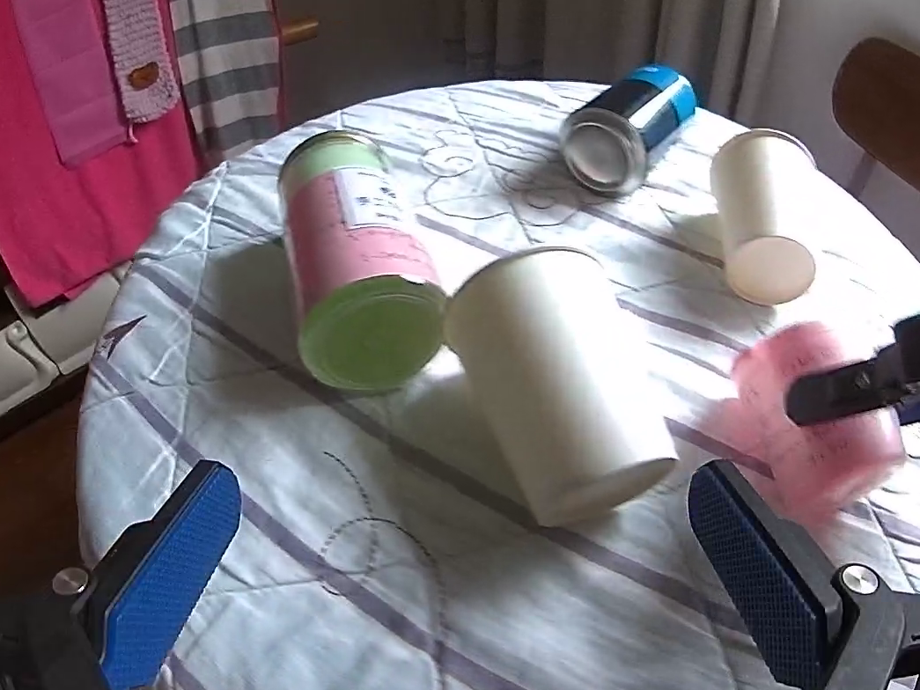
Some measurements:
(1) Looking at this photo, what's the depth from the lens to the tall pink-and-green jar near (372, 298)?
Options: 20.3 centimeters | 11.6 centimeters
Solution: 20.3 centimeters
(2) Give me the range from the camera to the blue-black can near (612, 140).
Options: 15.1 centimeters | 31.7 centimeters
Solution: 31.7 centimeters
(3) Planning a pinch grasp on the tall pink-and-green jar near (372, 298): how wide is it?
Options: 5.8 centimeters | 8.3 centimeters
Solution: 5.8 centimeters
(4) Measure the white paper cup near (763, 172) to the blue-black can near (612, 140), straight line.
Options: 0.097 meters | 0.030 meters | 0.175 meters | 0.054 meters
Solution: 0.097 meters
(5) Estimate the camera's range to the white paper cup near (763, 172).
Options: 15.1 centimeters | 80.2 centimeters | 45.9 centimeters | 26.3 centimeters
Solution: 26.3 centimeters
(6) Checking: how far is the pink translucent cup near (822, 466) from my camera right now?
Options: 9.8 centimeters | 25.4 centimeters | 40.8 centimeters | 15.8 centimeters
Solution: 15.8 centimeters
